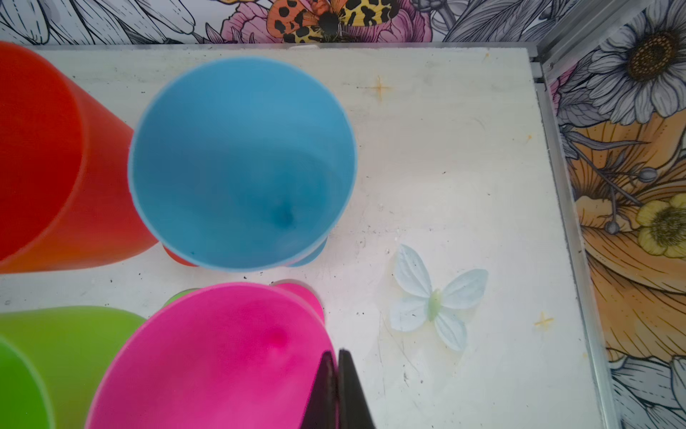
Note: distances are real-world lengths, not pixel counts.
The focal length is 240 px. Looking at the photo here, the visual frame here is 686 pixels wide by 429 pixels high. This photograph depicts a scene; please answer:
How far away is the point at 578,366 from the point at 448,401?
150 millimetres

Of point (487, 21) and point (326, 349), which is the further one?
point (487, 21)

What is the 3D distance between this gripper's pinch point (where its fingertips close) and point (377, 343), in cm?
16.7

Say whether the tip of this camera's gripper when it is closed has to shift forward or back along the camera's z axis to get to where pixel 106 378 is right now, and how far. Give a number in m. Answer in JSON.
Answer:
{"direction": "back", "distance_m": 0.019}

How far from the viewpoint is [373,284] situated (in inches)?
9.95

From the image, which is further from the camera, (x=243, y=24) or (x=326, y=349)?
(x=243, y=24)

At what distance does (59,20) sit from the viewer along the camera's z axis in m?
0.260

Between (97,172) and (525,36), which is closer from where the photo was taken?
(97,172)

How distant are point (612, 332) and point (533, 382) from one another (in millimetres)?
153

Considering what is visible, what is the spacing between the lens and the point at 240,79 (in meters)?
0.104

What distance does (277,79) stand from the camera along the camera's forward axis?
0.105 metres

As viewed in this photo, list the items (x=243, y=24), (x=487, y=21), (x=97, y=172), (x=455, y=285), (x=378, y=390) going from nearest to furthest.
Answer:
(x=97, y=172) < (x=378, y=390) < (x=455, y=285) < (x=243, y=24) < (x=487, y=21)

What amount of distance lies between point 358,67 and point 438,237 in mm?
210

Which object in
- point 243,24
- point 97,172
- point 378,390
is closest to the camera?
point 97,172

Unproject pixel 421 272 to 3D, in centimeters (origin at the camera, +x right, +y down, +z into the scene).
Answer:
(9.2, 4.6, 25.8)

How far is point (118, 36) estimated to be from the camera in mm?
281

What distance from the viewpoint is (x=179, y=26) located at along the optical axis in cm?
27.6

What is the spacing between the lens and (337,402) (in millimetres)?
71

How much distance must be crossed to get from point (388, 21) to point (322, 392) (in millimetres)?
363

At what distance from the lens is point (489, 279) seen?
0.263 meters

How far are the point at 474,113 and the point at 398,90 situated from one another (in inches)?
3.79

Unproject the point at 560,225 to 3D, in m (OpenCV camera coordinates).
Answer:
(0.262, -0.003, 0.279)

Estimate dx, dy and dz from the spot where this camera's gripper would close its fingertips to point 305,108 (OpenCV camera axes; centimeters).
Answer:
(-1.4, -10.3, 2.0)

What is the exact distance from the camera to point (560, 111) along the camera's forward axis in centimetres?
35.1

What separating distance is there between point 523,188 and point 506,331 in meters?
0.154

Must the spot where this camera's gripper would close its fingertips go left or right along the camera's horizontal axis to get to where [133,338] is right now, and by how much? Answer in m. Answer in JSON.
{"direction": "left", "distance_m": 0.067}

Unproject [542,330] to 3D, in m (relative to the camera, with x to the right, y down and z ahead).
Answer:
(0.223, 0.104, 0.260)
